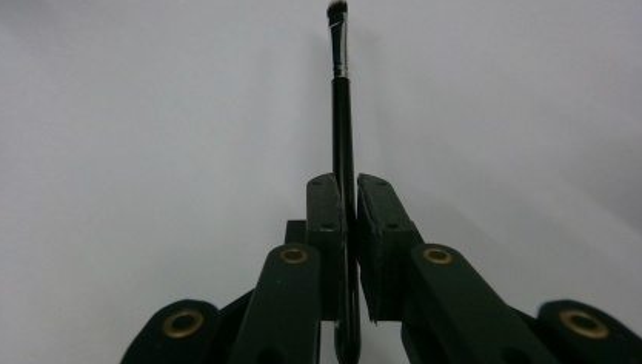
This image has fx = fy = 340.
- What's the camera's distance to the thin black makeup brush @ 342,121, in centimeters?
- The thin black makeup brush @ 342,121 sits about 10.7cm away.
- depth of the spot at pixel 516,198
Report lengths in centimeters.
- I'd say 14.3cm.
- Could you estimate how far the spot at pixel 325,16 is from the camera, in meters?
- 0.188m, roughly.
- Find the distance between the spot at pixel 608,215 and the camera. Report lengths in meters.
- That's 0.140m.
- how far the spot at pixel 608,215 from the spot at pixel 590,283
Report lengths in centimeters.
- approx 3.2cm
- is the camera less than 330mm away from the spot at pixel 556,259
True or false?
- true
